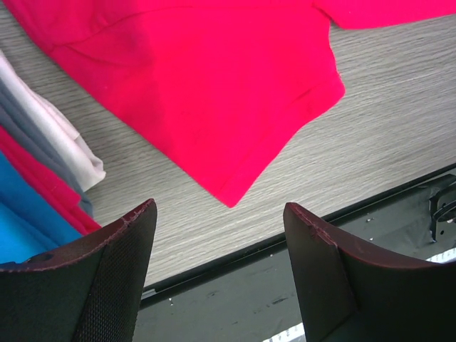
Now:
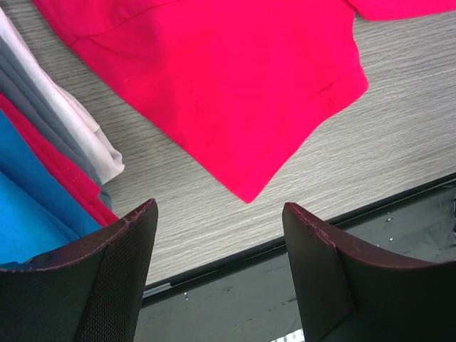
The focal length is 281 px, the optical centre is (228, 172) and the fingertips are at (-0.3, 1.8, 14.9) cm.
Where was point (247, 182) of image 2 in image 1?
[230, 187]
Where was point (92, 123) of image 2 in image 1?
[71, 131]
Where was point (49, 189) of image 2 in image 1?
[26, 199]
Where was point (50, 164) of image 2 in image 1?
[28, 173]
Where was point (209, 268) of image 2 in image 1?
[194, 273]
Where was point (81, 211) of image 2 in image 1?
[60, 220]
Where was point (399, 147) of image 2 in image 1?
[376, 149]
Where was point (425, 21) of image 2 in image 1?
[396, 29]
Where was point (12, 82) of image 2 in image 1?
out of view
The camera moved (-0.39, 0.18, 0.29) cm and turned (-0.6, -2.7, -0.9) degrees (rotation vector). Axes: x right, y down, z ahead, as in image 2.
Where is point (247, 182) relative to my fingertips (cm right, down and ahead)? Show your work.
Same point in image 1: (230, 187)
Lens distortion: small
Without the rotation = (230, 187) rotated by (0.6, 2.7, 0.9) degrees = (243, 184)
Shift in x = 243 - 247 = -4 px, too small to triangulate
Depth ≈ 24.4 cm
Right of the camera = (x - centre x) * depth / focal length = (247 - 228) * 24.4 / 281 = 1.6 cm
Down from the camera = (y - centre y) * depth / focal length = (182 - 172) * 24.4 / 281 = 0.9 cm
Offset = (right, down, depth) - fingertips = (1.6, 0.9, 24.4) - (-0.3, 1.8, 14.9) = (1.9, -0.9, 9.5) cm
Between the fingers? no
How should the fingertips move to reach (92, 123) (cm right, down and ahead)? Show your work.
Same point in image 1: (71, 131)
Lens distortion: small
Without the rotation = (71, 131) rotated by (0.6, 2.7, 0.9) degrees = (88, 127)
Shift in x = 88 - 92 = -4 px, too small to triangulate
Depth ≈ 18.8 cm
Right of the camera = (x - centre x) * depth / focal length = (92 - 228) * 18.8 / 281 = -9.1 cm
Down from the camera = (y - centre y) * depth / focal length = (123 - 172) * 18.8 / 281 = -3.3 cm
Offset = (right, down, depth) - fingertips = (-9.1, -3.3, 18.8) - (-0.3, 1.8, 14.9) = (-8.8, -5.1, 3.9) cm
Between the fingers? no
